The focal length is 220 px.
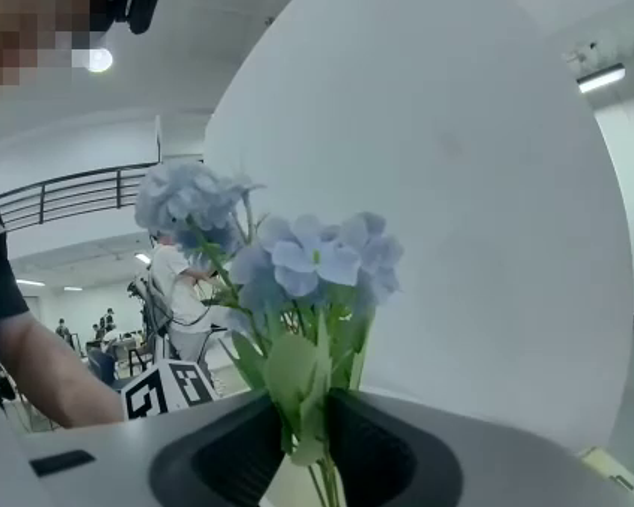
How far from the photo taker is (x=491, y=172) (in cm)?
33.2

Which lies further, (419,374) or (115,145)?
(115,145)

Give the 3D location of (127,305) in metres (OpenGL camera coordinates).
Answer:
(-3.832, -0.984, -3.623)

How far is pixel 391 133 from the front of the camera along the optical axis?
1.650 feet

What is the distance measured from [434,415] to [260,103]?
1513 mm

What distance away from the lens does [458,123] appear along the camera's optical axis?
365mm

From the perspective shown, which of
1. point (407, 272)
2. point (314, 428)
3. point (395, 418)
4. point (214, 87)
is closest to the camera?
point (395, 418)

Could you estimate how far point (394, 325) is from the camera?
21.97 inches

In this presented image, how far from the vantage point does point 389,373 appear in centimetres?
57.5

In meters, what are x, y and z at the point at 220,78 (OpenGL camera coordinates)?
(-1.896, 3.599, -3.776)

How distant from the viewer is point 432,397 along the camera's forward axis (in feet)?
1.485

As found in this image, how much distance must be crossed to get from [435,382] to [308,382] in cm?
52.5

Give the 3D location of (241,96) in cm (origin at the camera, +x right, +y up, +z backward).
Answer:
(-56.0, 121.2, -150.3)

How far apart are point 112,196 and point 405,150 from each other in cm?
469.2

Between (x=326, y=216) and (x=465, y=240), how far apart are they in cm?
46.9

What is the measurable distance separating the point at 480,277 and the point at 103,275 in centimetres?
562.0

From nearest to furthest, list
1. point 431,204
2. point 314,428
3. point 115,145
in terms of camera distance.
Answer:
point 314,428
point 431,204
point 115,145

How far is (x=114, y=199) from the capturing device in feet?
10.244

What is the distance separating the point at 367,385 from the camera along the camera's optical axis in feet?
2.150

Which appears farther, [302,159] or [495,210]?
[302,159]

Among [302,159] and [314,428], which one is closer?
[314,428]

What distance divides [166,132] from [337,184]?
16.415 feet

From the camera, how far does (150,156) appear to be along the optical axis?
3784 mm
